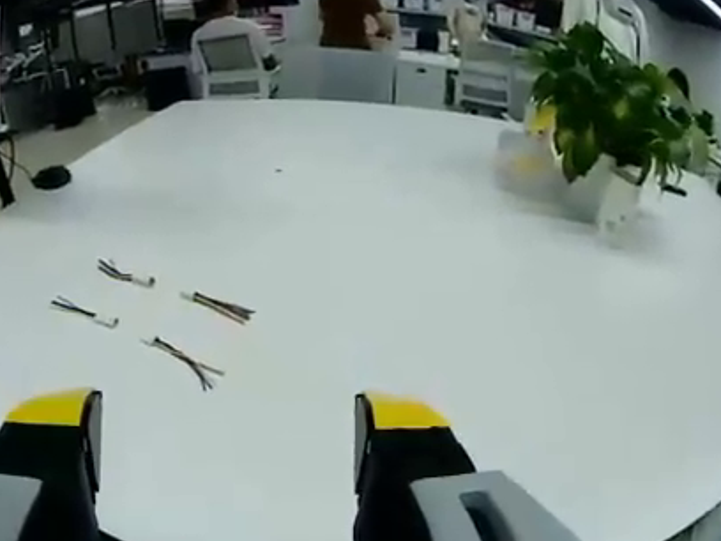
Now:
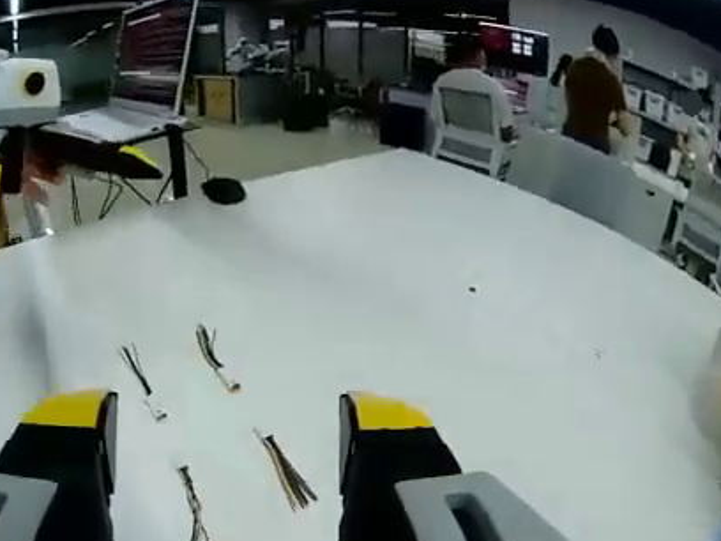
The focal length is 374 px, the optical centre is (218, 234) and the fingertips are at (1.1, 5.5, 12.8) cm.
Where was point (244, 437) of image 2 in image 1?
[179, 306]
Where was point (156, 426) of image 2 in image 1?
[113, 331]
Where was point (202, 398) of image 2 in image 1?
[132, 299]
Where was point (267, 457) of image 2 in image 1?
[204, 307]
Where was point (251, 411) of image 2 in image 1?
[171, 288]
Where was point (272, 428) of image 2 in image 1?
[193, 288]
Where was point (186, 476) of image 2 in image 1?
[162, 343]
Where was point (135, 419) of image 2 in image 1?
[96, 335]
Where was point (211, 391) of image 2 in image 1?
[135, 292]
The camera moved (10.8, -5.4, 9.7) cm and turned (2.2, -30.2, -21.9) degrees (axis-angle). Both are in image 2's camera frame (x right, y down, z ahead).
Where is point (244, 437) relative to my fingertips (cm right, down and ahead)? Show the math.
In image 1: (179, 306)
Lens distortion: large, but it has little effect on this depth
Without the rotation = (179, 306) rotated by (-2.2, 30.2, 21.9) degrees = (351, 345)
Parallax in x = 351 − 244 = 107 px
Pixels from centre = 351 − 218 = 133 px
Depth = (focal length × move right − pixels from centre × move ahead) / parallax = (374 × 10.8 − 133 × 9.7) / 107 = (4039.2 − 1290.1) / 107 = 2749.1 / 107 = 25.7 cm
Right of the camera ≈ 2.0 cm
Down from the camera ≈ 15.6 cm
Offset = (right, down, depth) − fingertips = (2.0, 15.6, 25.7) − (1.1, 5.5, 12.8) = (0.9, 10.1, 12.9) cm
Is that point where the fingertips would close? no
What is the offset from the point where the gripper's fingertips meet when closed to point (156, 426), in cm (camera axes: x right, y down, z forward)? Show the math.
In image 1: (113, 331)
Lens distortion: large, but it has little effect on this depth
Without the rotation = (113, 331) rotated by (-2.2, 30.2, 21.9) degrees = (279, 335)
Parallax in x = 279 − 156 = 123 px
Pixels from centre = 279 − 218 = 61 px
Depth = (focal length × move right − pixels from centre × move ahead) / parallax = (374 × 10.8 − 61 × 9.7) / 123 = (4039.2 − 591.7) / 123 = 3447.5 / 123 = 28.0 cm
Right of the camera ≈ -5.2 cm
Down from the camera ≈ 16.1 cm
Offset = (right, down, depth) − fingertips = (-5.2, 16.1, 28.0) − (1.1, 5.5, 12.8) = (-6.3, 10.6, 15.2) cm
Is that point where the fingertips would close? no
